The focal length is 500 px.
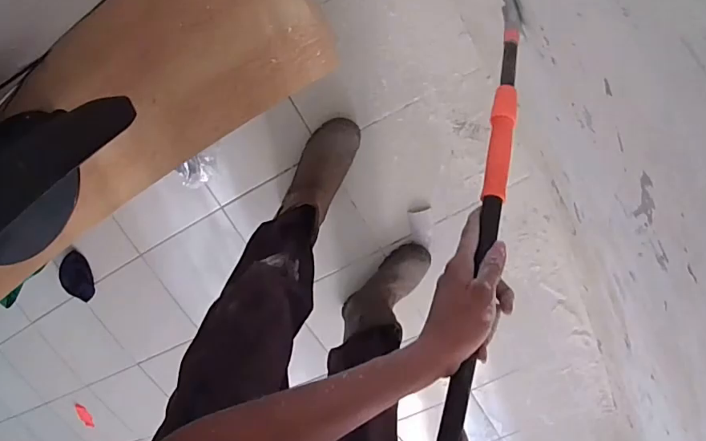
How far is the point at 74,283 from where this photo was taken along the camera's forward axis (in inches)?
53.29

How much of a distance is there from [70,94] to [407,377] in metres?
0.691

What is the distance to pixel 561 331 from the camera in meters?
1.390

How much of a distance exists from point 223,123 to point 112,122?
187 millimetres

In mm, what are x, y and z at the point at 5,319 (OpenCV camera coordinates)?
(-1250, 368, 1422)

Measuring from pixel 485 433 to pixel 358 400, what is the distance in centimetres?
137.3

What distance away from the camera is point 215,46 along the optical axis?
69.0 centimetres

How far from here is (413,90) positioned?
1102mm

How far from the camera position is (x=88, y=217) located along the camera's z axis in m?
0.837

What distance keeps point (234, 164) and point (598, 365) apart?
1.284 m

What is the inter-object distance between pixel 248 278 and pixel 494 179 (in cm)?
39.5

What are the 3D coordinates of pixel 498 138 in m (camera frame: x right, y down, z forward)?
(0.160, -0.090, 0.523)

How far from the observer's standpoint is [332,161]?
112.7cm

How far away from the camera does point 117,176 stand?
790 mm

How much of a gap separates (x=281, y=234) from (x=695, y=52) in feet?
2.423

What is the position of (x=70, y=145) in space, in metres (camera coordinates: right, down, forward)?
(-0.355, -0.089, 0.541)

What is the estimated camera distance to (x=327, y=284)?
4.328 feet

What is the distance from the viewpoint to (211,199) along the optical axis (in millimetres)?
1209
